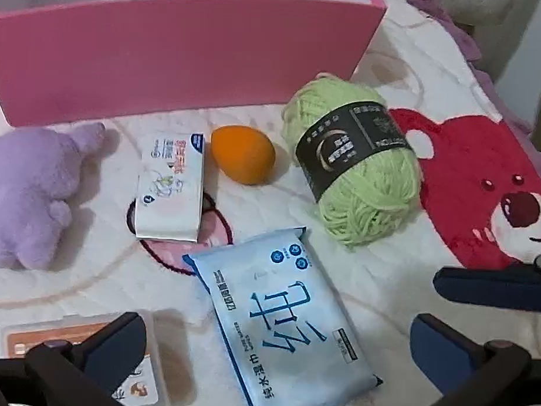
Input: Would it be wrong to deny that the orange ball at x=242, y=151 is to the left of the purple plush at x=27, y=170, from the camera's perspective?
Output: no
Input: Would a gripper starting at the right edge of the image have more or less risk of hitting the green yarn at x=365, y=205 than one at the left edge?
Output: more
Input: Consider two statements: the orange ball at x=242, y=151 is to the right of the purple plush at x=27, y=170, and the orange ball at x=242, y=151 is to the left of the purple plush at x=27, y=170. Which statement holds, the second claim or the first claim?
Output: the first claim
